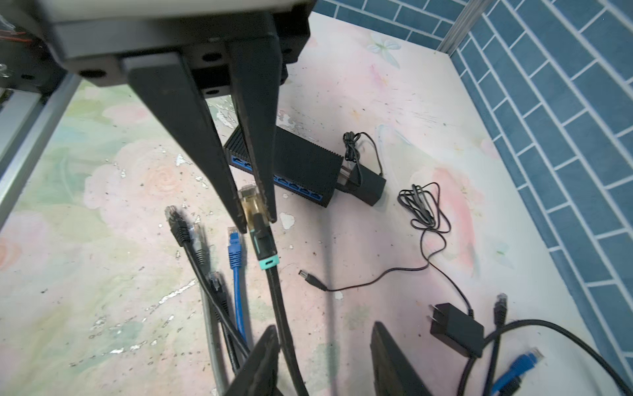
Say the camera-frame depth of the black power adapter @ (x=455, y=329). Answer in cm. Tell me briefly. 25.0 centimetres or so.
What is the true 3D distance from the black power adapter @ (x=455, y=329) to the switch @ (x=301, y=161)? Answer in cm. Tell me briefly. About 25.6 centimetres.
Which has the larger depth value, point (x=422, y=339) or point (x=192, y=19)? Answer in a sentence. That would be point (x=422, y=339).
